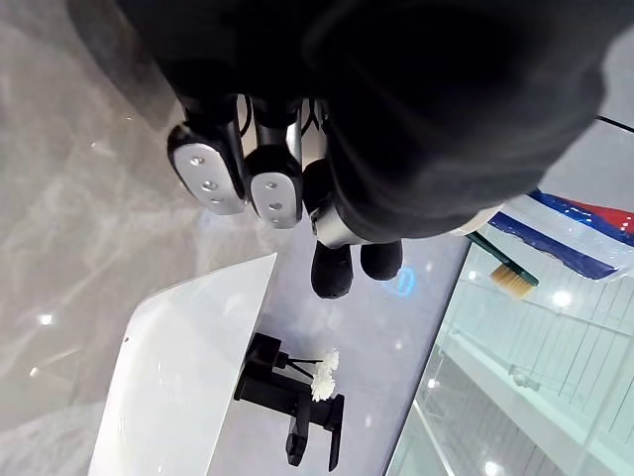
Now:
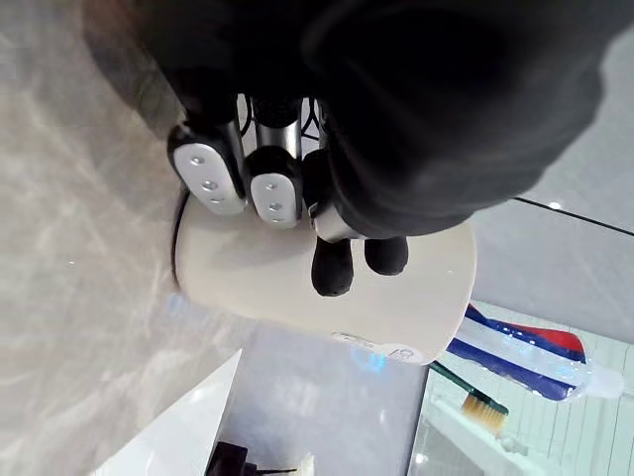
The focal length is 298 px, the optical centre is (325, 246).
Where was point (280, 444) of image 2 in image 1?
[310, 342]
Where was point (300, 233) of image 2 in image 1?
hidden
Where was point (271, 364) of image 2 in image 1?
[303, 274]
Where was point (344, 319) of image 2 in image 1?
hidden
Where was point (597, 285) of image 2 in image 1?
out of view
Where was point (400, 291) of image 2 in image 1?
hidden
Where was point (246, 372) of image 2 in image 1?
[280, 279]
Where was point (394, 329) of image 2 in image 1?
hidden
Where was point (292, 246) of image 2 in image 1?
hidden
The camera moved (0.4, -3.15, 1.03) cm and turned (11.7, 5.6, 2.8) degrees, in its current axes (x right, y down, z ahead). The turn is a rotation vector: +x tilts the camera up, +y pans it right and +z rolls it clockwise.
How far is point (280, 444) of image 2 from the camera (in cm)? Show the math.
Match in image 1: (310, 342)
Lens distortion: small
Corrected for the turn = (310, 342) rotated by (-11.7, -5.6, -2.8) degrees = (284, 418)
Disparity in y = 418 - 444 = -26 px
Pixels from centre = 418 - 246 = 172 px
Depth = (focal length * move down - pixels from centre * move ahead) / disparity = (298 * (-3.15) - 172 * 1.03) / (-26) = (-938.7 - 177.16) / (-26) = -1115.86 / (-26) = 42.9 cm
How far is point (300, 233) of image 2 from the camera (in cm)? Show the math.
Match in image 1: hidden, so can't triangulate
Depth ≈ 13.3 cm
